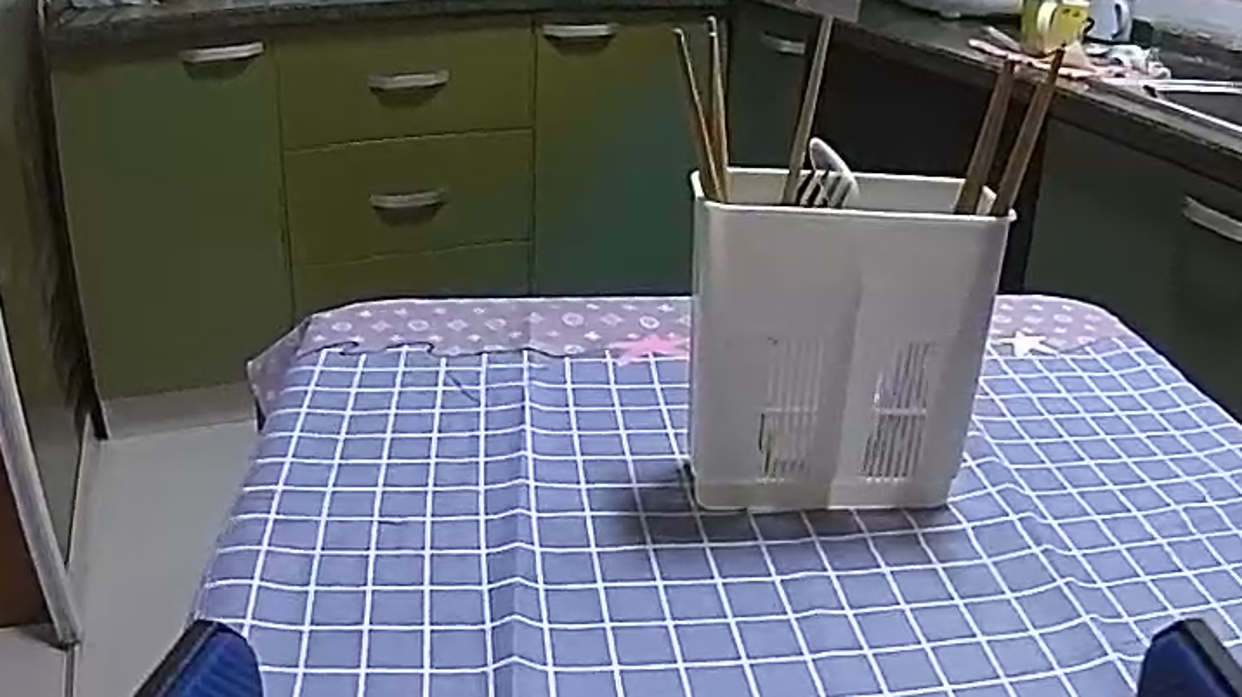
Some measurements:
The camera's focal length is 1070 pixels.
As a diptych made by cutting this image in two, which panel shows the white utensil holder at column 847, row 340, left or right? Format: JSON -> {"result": "right"}
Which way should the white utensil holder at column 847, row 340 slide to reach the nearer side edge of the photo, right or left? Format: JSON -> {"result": "right"}
